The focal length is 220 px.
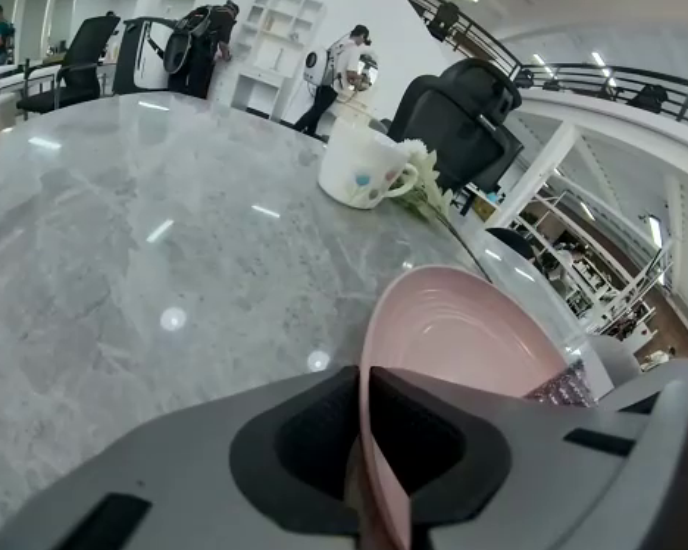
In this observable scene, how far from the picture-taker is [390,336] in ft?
0.47

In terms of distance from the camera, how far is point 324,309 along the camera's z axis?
0.480 ft

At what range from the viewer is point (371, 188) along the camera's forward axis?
24.7 cm

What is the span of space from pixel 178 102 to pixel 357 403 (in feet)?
1.82

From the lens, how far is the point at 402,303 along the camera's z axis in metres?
0.15

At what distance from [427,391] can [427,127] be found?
0.75 metres

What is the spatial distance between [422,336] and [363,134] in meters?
0.20

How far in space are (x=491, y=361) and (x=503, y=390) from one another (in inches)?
1.13

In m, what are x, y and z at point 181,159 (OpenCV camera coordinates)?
(-0.174, -0.119, 0.191)

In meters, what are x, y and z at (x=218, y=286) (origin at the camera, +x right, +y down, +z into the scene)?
(-0.075, 0.007, 0.124)

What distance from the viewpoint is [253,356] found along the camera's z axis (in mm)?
107

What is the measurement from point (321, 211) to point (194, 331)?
0.17 metres

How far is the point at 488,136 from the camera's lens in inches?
23.45

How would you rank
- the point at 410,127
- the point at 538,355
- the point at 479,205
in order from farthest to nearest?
the point at 479,205, the point at 410,127, the point at 538,355

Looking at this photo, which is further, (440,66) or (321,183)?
(440,66)

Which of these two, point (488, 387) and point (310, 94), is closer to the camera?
point (488, 387)

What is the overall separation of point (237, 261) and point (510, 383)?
24.7cm

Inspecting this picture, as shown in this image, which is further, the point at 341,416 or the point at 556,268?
the point at 556,268

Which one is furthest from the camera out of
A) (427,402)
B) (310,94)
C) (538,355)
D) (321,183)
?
(310,94)

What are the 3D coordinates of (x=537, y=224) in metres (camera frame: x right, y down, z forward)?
(3.412, -0.861, 3.049)

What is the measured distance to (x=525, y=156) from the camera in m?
3.41

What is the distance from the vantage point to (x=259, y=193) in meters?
0.21

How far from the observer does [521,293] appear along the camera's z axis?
0.34 meters
